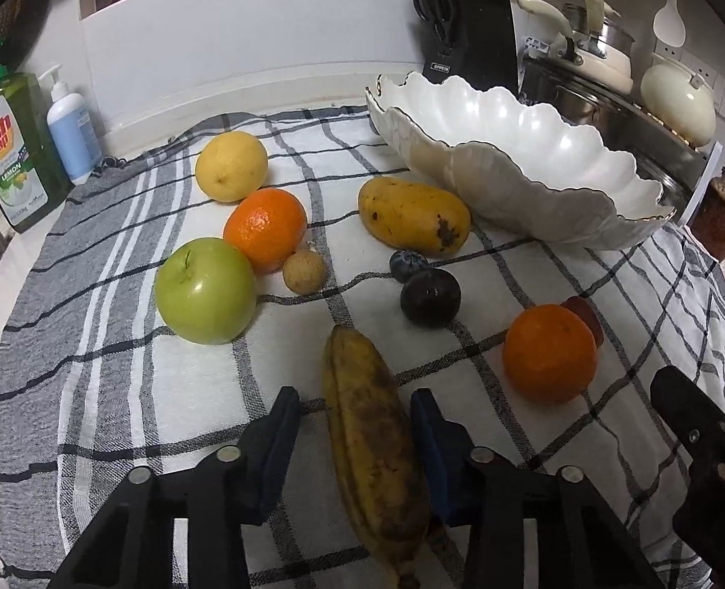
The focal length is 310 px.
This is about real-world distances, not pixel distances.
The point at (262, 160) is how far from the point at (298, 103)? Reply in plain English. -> Around 282 millimetres.
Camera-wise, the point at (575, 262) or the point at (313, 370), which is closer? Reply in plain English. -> I'd say the point at (313, 370).
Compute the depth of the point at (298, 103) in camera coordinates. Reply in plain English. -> Its depth is about 410 millimetres.
